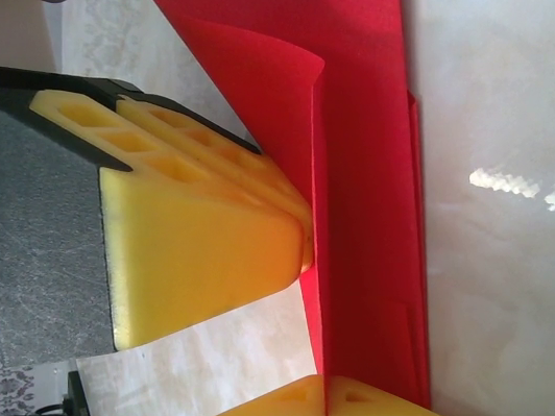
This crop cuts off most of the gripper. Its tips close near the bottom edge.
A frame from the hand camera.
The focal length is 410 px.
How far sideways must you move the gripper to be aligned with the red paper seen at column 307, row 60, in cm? 0.5 to the left
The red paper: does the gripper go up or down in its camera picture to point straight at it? up
